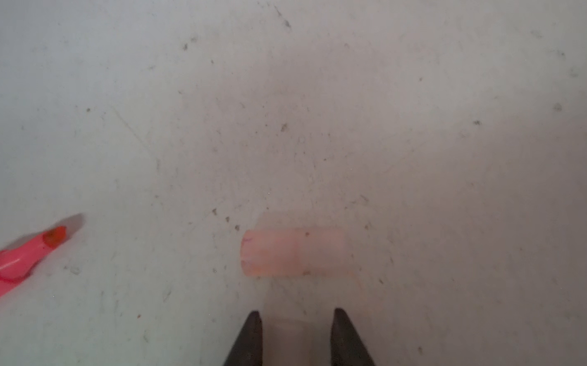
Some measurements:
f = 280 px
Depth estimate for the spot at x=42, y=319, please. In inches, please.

About 4.4 in.

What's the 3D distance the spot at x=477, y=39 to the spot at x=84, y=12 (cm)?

Around 19.1 cm, point to point.

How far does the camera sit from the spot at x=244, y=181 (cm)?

11.4 cm or so.

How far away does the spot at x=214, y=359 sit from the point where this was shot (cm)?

Roughly 10.3 cm from the viewpoint.

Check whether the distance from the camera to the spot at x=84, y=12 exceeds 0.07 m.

Yes.

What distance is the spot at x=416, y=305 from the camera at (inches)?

Roughly 3.9 in from the viewpoint.

